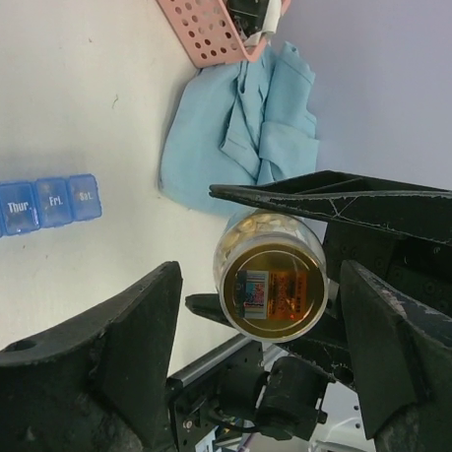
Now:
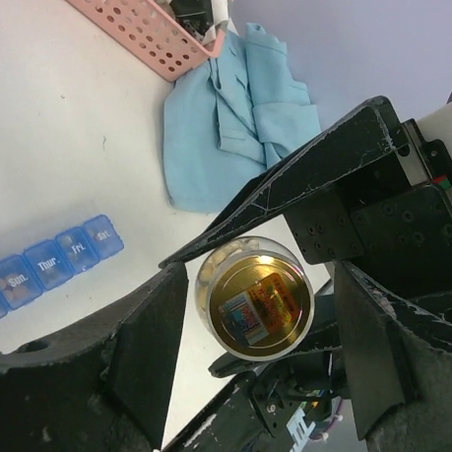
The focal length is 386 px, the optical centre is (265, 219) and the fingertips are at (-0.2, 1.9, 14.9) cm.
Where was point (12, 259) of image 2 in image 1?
out of view
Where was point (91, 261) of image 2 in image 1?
[63, 219]
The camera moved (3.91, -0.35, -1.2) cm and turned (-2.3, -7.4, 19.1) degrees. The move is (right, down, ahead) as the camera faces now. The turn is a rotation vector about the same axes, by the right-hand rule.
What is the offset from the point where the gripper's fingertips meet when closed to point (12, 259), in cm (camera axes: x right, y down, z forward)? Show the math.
Same point in image 1: out of view, so can't triangulate
Depth ≈ 29.8 cm
Right of the camera ≈ -19.8 cm
Down from the camera ≈ 3.1 cm
From the fingertips = (right, down, depth) - fingertips = (-19.8, 3.1, 29.8) - (-0.2, 1.9, 14.9) = (-19.6, 1.2, 14.9) cm
Between the fingers? no
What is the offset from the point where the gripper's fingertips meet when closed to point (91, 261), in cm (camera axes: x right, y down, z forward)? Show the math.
Same point in image 1: (63, 219)
Lens distortion: small
Corrected for the turn = (63, 219) rotated by (2.3, 7.4, -19.1) degrees = (130, 259)
Parallax in x = 130 - 91 = 39 px
Pixels from centre = 130 - 265 = -135 px
Depth = (focal length * move right - pixels from centre * move ahead) / parallax = (386 * 3.91 - (-135) * (-1.2)) / 39 = (1509.26 - 162) / 39 = 1347.26 / 39 = 34.5 cm
Right of the camera = (x - centre x) * depth / focal length = (91 - 265) * 34.5 / 386 = -15.6 cm
Down from the camera = (y - centre y) * depth / focal length = (261 - 219) * 34.5 / 386 = 3.8 cm
From the fingertips = (right, down, depth) - fingertips = (-15.6, 3.8, 34.5) - (-0.2, 1.9, 14.9) = (-15.4, 1.9, 19.6) cm
Between the fingers? no
